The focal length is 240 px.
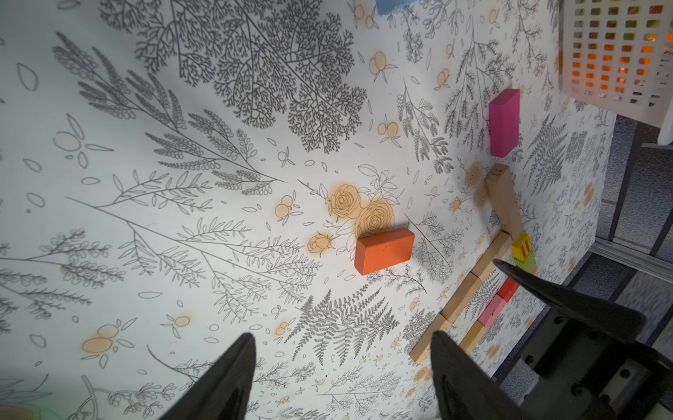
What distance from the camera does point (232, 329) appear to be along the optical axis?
0.185m

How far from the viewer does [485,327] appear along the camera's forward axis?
44.3 centimetres

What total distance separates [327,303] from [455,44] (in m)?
0.240

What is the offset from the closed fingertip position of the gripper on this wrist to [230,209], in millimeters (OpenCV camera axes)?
(-71, -50, 57)

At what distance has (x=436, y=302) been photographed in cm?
34.1

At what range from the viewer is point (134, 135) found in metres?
0.117

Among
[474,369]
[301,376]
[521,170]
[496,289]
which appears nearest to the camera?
[474,369]

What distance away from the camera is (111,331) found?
0.143m

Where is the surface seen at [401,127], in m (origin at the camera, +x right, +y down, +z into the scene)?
(0.051, -0.063, 0.196)

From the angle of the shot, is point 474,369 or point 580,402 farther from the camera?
point 580,402

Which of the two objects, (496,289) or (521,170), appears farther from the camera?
(496,289)

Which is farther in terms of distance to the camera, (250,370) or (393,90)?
(393,90)

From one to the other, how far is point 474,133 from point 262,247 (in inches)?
9.15

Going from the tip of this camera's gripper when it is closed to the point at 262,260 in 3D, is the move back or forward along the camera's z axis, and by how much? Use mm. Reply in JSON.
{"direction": "forward", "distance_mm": 81}

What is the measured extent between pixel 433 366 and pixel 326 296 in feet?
0.461

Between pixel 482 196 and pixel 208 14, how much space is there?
12.36 inches

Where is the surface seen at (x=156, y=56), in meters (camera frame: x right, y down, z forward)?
(-0.086, -0.067, 0.110)

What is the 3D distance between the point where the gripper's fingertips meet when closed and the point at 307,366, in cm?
18.8

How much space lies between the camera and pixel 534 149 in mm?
322

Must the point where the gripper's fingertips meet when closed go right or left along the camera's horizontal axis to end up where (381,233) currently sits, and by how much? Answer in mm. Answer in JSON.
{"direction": "right", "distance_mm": 40}

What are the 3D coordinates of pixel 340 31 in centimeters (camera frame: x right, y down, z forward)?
(0.0, -10.3, 14.6)

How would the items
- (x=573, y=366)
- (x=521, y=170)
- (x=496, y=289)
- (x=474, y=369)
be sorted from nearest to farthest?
1. (x=474, y=369)
2. (x=573, y=366)
3. (x=521, y=170)
4. (x=496, y=289)

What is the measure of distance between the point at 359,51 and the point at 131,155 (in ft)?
0.472

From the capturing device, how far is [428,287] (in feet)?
1.027

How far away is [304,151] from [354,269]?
0.121 metres

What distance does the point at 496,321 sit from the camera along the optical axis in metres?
0.513

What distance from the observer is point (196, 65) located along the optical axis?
4.67 inches
